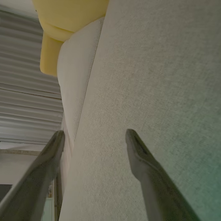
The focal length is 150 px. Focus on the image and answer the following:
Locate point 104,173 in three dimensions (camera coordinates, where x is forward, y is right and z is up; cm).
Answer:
(21.0, -0.8, -9.0)

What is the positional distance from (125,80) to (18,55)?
3707 millimetres

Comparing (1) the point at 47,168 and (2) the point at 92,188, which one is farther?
(2) the point at 92,188

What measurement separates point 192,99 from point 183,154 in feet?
0.14

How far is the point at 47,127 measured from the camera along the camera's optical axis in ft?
12.58

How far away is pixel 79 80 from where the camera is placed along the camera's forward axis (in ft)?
2.08

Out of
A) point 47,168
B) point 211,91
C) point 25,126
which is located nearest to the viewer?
point 47,168

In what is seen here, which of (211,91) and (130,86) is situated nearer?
(211,91)

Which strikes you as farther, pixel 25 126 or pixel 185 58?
pixel 25 126

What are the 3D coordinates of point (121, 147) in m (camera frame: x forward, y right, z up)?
(0.185, 0.013, -0.046)

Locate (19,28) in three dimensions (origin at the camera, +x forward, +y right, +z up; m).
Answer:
(2.980, -1.846, 1.684)

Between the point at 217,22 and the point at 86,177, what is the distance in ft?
0.88

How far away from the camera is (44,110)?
3677 mm

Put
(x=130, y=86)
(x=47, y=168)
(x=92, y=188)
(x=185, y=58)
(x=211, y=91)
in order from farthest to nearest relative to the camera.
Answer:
(x=92, y=188)
(x=130, y=86)
(x=185, y=58)
(x=211, y=91)
(x=47, y=168)

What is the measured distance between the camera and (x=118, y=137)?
0.636 ft

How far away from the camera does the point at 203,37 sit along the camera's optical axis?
0.394 feet

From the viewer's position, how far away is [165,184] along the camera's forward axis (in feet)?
0.23

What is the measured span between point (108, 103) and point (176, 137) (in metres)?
0.13

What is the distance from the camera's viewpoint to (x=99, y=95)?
0.28 m

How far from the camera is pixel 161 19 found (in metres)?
0.16

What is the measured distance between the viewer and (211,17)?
0.384ft

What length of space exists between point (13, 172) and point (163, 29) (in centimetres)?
361.1

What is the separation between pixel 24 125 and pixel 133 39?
410.0 centimetres
